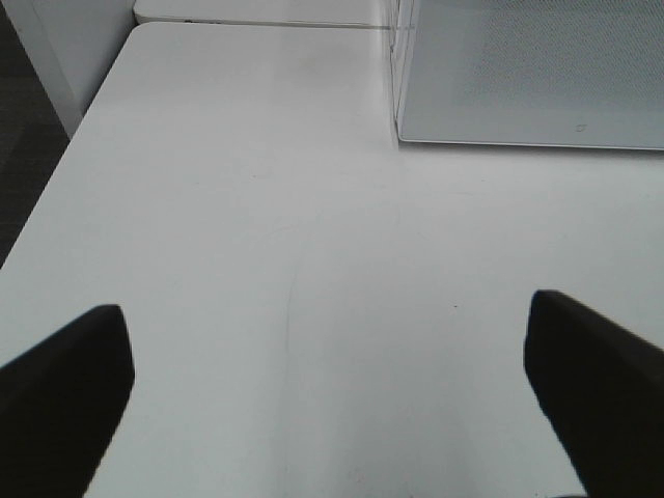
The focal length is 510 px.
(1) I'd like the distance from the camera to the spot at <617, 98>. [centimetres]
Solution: ~48.1 centimetres.
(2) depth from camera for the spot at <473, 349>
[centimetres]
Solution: ~38.8 centimetres.
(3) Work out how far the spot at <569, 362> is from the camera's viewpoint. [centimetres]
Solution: ~10.5 centimetres.
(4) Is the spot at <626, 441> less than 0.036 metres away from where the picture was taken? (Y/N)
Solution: N.
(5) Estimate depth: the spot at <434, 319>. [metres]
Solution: ~0.405 metres.
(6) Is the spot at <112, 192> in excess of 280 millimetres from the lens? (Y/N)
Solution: Y.
